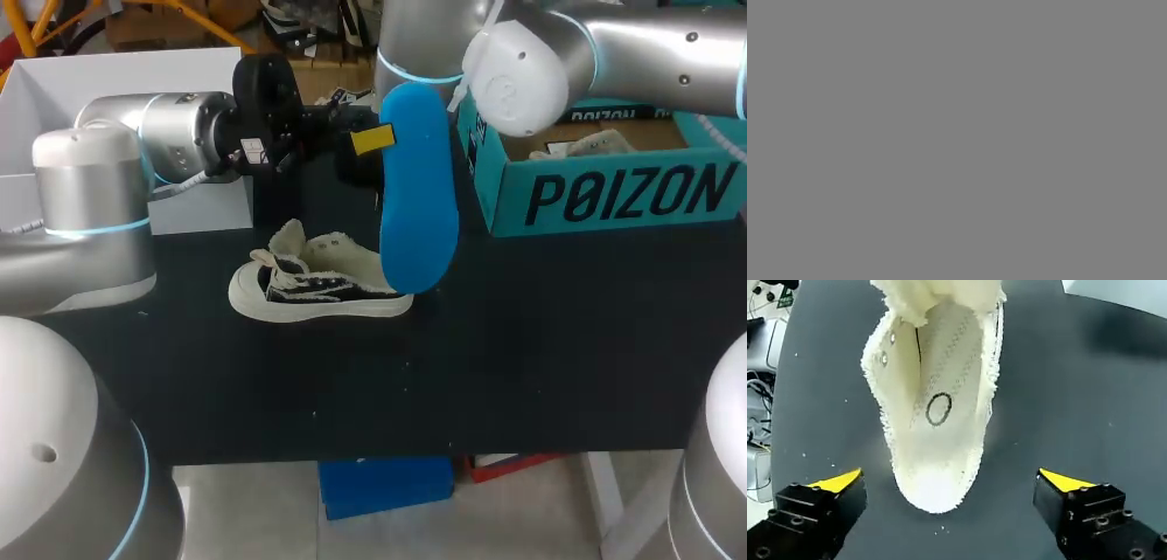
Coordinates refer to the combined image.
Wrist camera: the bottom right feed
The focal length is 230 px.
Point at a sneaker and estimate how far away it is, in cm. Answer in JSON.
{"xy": [935, 386], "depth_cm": 22.6}
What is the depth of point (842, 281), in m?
0.25
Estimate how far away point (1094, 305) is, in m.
0.25
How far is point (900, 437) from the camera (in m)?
0.18
